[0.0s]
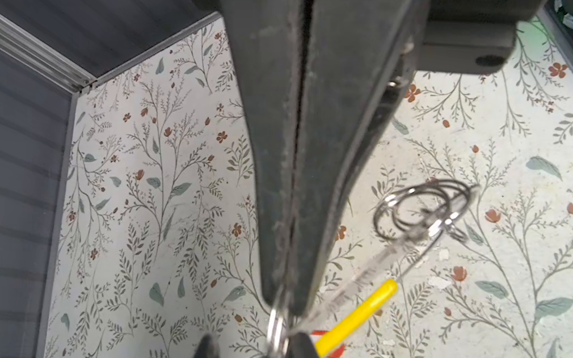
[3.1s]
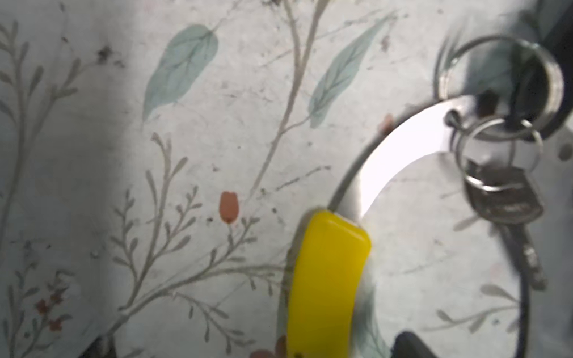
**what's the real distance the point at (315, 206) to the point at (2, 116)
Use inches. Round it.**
3 inches.

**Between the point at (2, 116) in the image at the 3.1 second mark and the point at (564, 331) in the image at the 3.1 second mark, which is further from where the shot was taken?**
The point at (564, 331) in the image at the 3.1 second mark.

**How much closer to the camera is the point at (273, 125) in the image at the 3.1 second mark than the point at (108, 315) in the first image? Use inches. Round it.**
17 inches.

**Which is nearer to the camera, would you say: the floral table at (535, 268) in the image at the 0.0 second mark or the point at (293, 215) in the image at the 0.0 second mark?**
The point at (293, 215) in the image at the 0.0 second mark.

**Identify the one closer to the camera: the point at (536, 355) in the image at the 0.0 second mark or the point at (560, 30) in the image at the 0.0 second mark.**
The point at (536, 355) in the image at the 0.0 second mark.

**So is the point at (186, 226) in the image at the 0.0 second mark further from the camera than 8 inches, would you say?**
Yes.

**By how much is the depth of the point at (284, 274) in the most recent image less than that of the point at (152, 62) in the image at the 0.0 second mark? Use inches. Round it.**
21 inches.

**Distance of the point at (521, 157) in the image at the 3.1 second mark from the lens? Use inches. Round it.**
4 inches.

